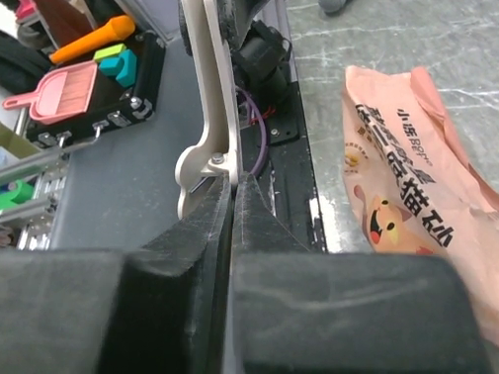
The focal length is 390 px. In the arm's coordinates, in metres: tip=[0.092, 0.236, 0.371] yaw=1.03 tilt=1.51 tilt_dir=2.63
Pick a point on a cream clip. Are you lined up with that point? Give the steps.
Cream clip: at (204, 77)
Spot straight below the gripper: (236, 182)
Offset right in the image ≈ 0.004 m
Offset up in the image ≈ 0.023 m
Image right, in the arm's axes = (cos(yaw), sin(yaw)) = (cos(1.03), sin(1.03)) = (0.515, 0.857)
Image up, in the arm's axes = (-sin(yaw), cos(yaw)) = (-0.857, 0.515)
Move = offset right × image right + offset up × image up = 0.004 × (0.515, 0.857) + 0.023 × (-0.857, 0.515) = (-0.018, 0.015) m
New position = tip + move = (0.092, 0.236) + (-0.018, 0.015) = (0.074, 0.251) m
Length of the move = √((-0.018)² + 0.015²) = 0.023 m
Lined up (within 0.02 m)? 0.023 ≥ 0.02, so no
